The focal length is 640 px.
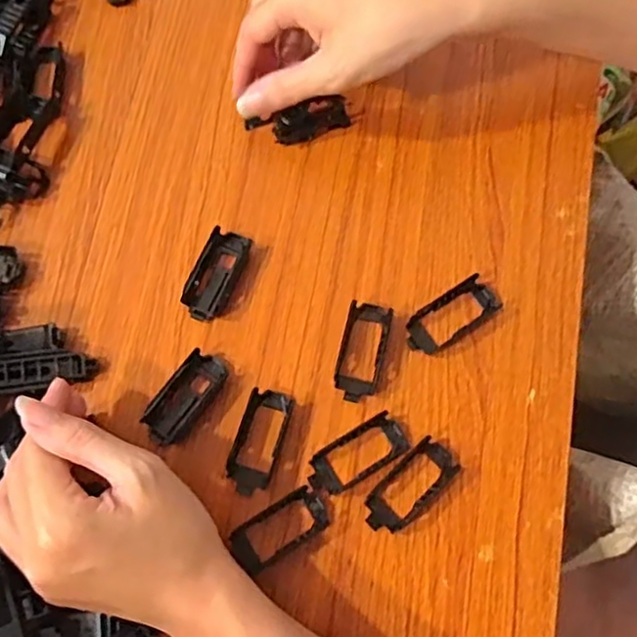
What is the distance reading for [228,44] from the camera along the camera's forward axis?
1.274 ft

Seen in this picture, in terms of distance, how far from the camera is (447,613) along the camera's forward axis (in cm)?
29.8

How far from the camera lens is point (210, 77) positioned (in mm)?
383

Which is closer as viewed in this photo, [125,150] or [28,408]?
[28,408]

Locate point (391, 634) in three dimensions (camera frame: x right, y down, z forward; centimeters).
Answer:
(3.3, 14.5, 29.4)

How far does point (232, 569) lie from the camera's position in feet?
0.872

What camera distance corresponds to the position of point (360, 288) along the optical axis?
344 mm

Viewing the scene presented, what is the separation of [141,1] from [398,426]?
30.2 cm

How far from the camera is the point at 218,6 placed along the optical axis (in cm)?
39.6

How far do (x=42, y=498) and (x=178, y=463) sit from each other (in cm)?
7.8

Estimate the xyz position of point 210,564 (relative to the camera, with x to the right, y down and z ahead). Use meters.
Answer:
(-0.045, 0.101, 0.261)

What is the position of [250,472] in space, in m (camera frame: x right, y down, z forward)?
(-0.034, 0.076, 0.314)

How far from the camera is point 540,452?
0.320m

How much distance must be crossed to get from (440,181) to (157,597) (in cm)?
25.4

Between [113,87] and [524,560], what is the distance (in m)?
0.342

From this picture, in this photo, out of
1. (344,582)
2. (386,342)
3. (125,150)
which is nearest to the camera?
(344,582)

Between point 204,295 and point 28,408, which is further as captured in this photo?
point 204,295

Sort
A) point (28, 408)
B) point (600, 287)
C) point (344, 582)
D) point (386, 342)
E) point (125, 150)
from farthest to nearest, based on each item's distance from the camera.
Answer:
point (600, 287), point (125, 150), point (386, 342), point (344, 582), point (28, 408)

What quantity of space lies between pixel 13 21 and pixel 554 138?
317 mm

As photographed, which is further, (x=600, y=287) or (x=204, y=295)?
(x=600, y=287)

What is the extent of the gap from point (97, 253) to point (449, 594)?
24.9 centimetres

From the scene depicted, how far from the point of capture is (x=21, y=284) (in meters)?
0.342

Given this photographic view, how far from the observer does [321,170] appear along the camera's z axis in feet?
1.188
